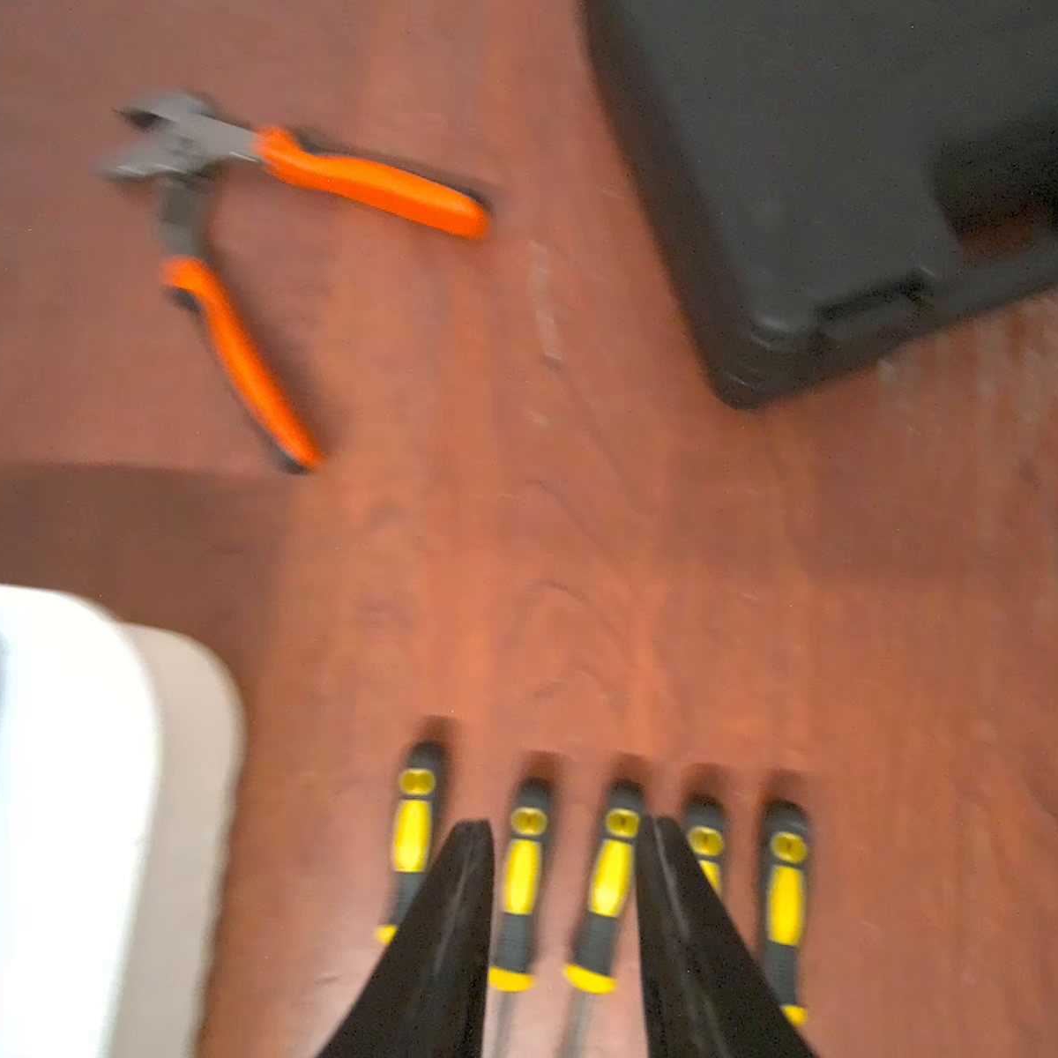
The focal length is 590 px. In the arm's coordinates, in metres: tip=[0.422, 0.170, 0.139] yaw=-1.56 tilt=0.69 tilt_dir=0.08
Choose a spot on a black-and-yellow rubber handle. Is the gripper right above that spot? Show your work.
Black-and-yellow rubber handle: pixel (622, 806)
Spot straight below the gripper: (598, 754)
Error right in the picture: about 0.009 m
Error up in the picture: about -0.014 m
Picture right, in the arm's axes = (cos(yaw), sin(yaw)) = (cos(-1.56), sin(-1.56)) = (0.011, -1.000)
Picture up, in the arm's axes = (-sin(yaw), cos(yaw)) = (1.000, 0.011)
Move = error right * picture right + error up * picture up = 0.009 * (0.011, -1.000) + (-0.014) * (1.000, 0.011) = (-0.014, -0.009) m
Target = tip + move = (0.422, 0.170) + (-0.014, -0.009) = (0.408, 0.161) m
Length of the move = sqrt((-0.014)^2 + (-0.009)^2) = 0.017 m
Lined up (within 0.02 m)? 0.017 < 0.02, so yes
